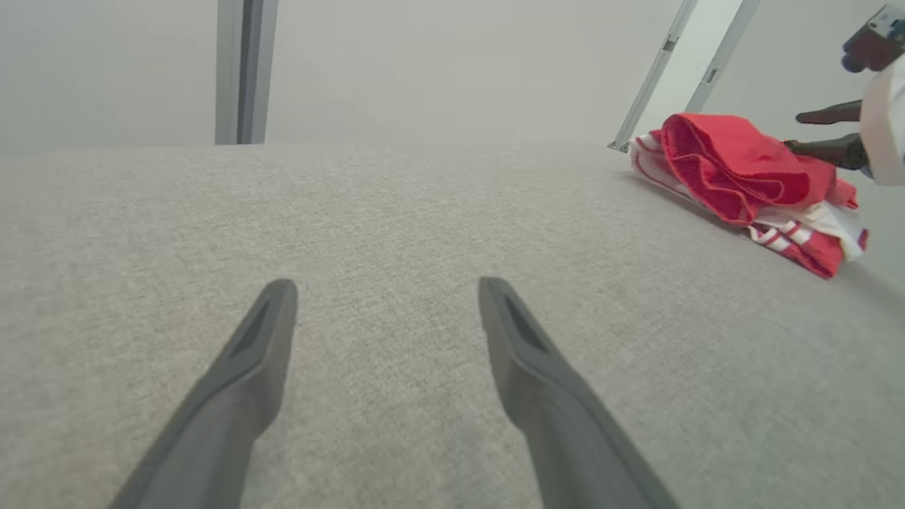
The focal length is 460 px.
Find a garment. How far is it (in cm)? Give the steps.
Pixel: (774, 193)
Endpoints: (655, 130), (866, 242)
Size in the image = sqrt((866 - 655)^2 + (242 - 130)^2) = 239 px
Actual size: about 17.2 cm
Distance = focal length * actual size / size in the image = 460 * 17.2 / 239 = 33.1 cm
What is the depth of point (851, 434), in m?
0.17
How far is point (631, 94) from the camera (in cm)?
103.7
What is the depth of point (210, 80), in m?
0.52
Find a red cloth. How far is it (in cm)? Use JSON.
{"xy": [737, 167], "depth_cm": 34.4}
